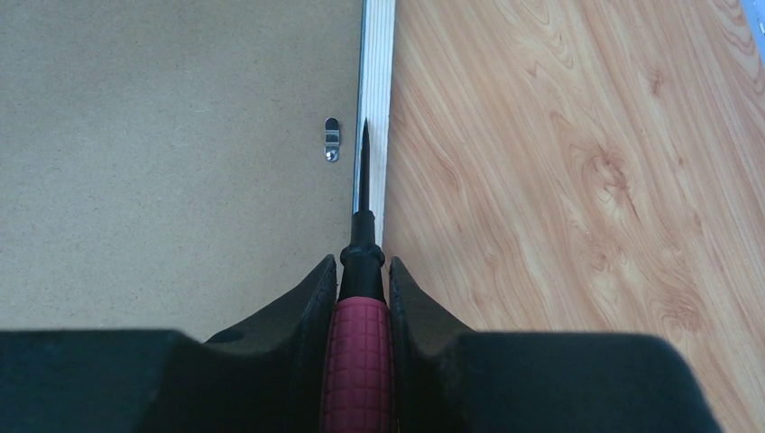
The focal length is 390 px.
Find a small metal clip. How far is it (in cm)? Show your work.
Position in the image: (330, 124)
Endpoints: (332, 117), (332, 161)
Apparent size = 161 - 117 = 44 px
Physical size ≈ 2.4 cm
Distance = focal length × physical size / apparent size = 390 × 2.4 / 44 = 21.3 cm
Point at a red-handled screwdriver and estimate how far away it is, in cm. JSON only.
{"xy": [357, 399], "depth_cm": 9.6}
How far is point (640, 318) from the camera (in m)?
0.267
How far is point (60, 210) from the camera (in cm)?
18.7
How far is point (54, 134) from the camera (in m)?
0.186
